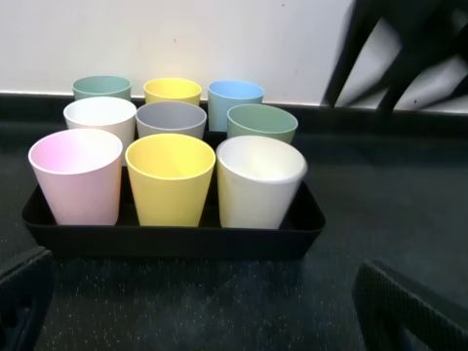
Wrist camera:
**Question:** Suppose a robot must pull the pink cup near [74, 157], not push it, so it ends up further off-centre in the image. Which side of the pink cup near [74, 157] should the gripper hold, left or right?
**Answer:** left

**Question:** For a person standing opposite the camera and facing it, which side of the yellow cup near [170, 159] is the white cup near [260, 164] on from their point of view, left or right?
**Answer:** left

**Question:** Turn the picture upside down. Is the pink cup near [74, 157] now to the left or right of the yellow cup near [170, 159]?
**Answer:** right

